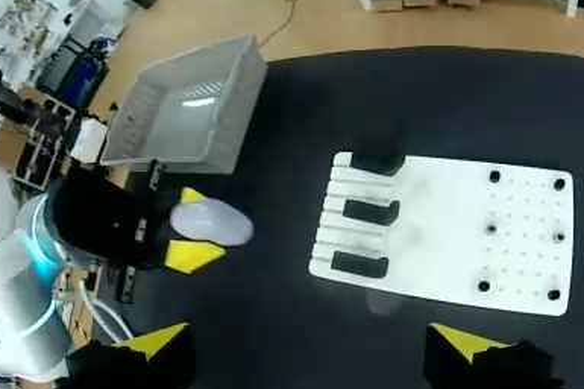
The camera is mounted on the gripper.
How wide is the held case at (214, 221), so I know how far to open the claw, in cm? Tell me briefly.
The estimated width of the held case at (214, 221) is 2.7 cm.
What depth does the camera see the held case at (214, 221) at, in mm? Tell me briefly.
In this image, the depth of the held case at (214, 221) is roughly 203 mm.
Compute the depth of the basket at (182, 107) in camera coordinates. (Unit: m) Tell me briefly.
The basket at (182, 107) is at a depth of 0.591 m.
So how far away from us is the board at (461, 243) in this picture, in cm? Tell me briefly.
The distance from the camera to the board at (461, 243) is 31.5 cm.
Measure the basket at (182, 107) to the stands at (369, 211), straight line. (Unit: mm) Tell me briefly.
The basket at (182, 107) and the stands at (369, 211) sit about 473 mm from each other.
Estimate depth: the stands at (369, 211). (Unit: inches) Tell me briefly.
The stands at (369, 211) has a depth from the camera of 13.6 in.
